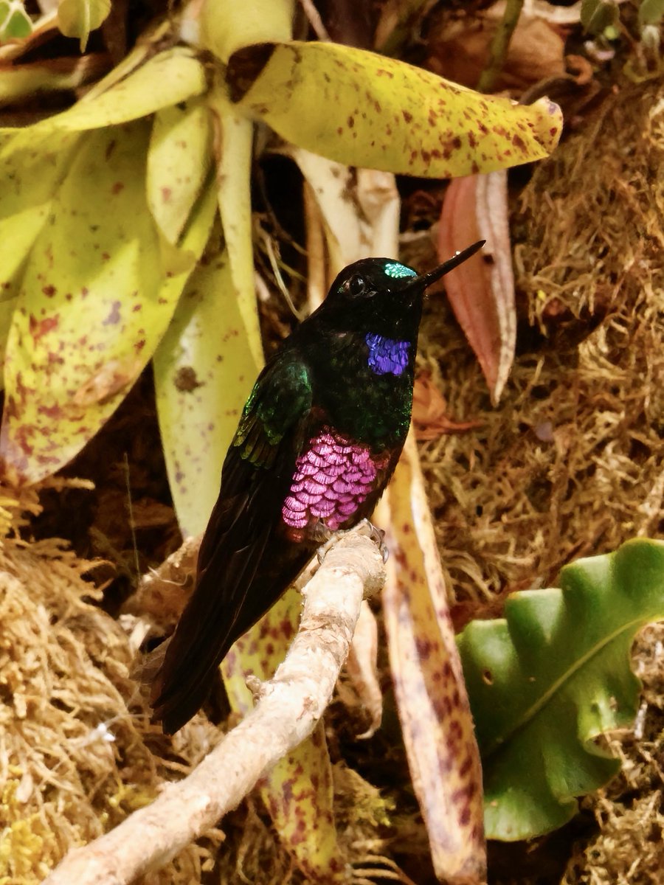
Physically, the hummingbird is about 121 mm in length.
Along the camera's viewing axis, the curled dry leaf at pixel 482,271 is 372 mm out.
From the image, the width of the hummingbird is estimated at 33 mm.
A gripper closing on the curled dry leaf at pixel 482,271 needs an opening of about 18 mm.
